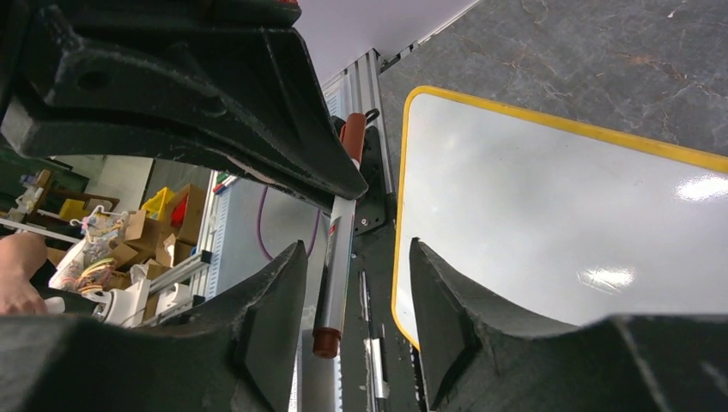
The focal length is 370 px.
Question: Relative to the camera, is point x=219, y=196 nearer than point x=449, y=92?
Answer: no

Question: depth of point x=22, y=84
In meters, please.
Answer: about 0.100 m

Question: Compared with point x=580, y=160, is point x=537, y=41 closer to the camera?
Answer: no

